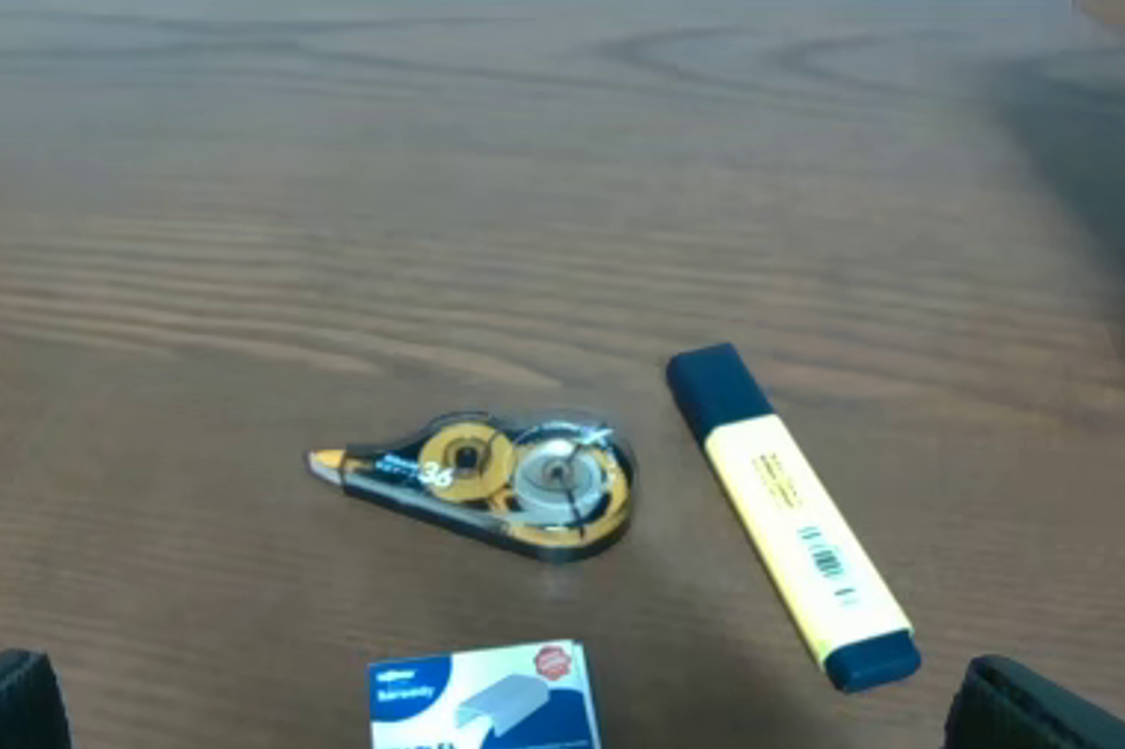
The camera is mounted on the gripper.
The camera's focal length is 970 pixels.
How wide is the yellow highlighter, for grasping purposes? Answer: 2.4 cm.
